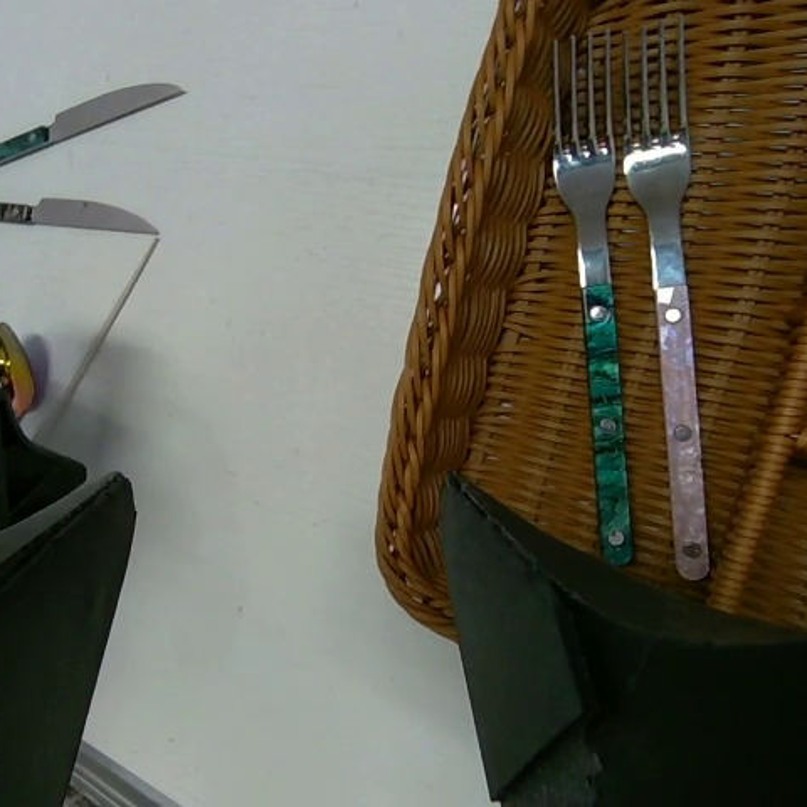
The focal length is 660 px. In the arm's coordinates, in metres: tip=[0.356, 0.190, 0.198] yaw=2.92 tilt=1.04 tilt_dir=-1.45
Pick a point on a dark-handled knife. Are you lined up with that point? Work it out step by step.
Dark-handled knife: at (123, 101)
Spot straight below the gripper: (491, 469)
Error right in the image ≈ -0.234 m
Error up in the image ≈ 0.233 m
Image right, in the arm's axes = (cos(yaw), sin(yaw)) = (cos(2.92), sin(2.92)) = (-0.976, 0.220)
Image up, in the arm's axes = (-sin(yaw), cos(yaw)) = (-0.220, -0.976)
Move = error right * image right + error up * image up = -0.234 * (-0.976, 0.220) + 0.233 * (-0.220, -0.976) = (0.177, -0.279) m
Goal = tip + move = (0.356, 0.190) + (0.177, -0.279) = (0.533, -0.089) m
Length of the move = sqrt(0.177^2 + (-0.279)^2) = 0.330 m
Lined up (within 0.02 m)? 0.330 >= 0.02, so no
